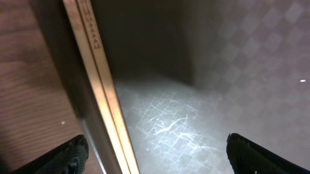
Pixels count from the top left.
In the end effector frame, the vertical misalignment between the approach axis and the chopsticks at [99, 76] is 1.1 inches up.
In the pointing direction, the distance still to close between the jaws and the chopsticks at [99, 76] is 1.6 inches.
